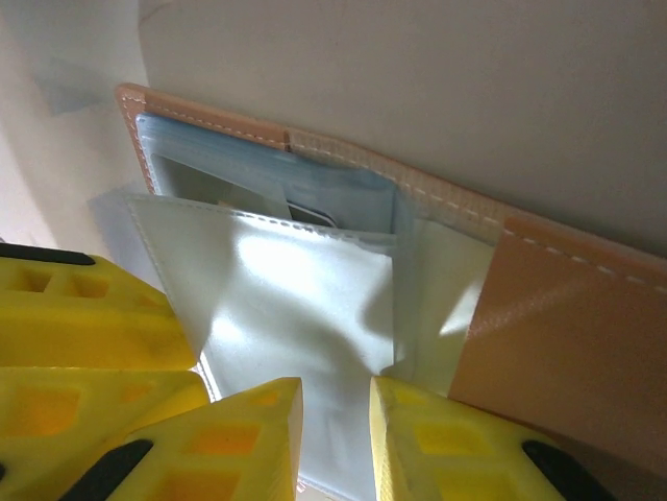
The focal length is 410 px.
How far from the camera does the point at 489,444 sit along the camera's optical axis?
6.4 cm

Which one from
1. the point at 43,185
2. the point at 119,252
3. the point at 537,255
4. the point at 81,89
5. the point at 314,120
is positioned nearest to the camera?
the point at 537,255

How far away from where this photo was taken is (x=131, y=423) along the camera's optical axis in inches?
2.93

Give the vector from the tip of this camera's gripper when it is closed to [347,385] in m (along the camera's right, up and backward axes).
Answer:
(0.002, 0.002, -0.001)

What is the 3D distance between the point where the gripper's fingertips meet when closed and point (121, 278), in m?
0.067

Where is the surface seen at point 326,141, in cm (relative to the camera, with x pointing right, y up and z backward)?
(-0.1, 2.0, -7.4)

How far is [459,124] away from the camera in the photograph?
5.8 cm

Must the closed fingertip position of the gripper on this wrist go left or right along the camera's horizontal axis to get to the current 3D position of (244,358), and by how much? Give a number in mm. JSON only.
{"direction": "left", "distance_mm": 23}

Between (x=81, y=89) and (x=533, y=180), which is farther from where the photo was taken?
(x=81, y=89)

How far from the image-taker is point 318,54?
67 millimetres

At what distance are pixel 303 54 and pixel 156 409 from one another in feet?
0.234

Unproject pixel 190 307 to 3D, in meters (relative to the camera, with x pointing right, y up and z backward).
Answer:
(-0.034, -0.014, -0.099)

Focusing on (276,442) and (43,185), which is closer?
(276,442)

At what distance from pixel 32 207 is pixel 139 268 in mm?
147

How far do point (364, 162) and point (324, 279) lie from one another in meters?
0.023

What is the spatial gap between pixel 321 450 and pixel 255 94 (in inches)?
3.75

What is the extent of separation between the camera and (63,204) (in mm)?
221

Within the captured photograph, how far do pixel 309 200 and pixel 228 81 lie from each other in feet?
0.104

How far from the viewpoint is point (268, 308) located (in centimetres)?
8.8

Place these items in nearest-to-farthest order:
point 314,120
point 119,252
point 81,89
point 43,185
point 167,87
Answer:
point 314,120 < point 167,87 < point 81,89 < point 119,252 < point 43,185

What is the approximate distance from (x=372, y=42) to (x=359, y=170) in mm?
21

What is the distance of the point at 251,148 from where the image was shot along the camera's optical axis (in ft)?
0.277

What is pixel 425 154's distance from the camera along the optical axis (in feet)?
0.210

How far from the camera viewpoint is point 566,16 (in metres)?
0.044

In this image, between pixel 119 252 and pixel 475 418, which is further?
pixel 119 252

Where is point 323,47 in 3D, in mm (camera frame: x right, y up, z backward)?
(-1, 33, -66)

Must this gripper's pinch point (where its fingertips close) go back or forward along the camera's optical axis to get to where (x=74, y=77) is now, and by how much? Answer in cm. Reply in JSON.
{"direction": "forward", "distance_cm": 3.7}
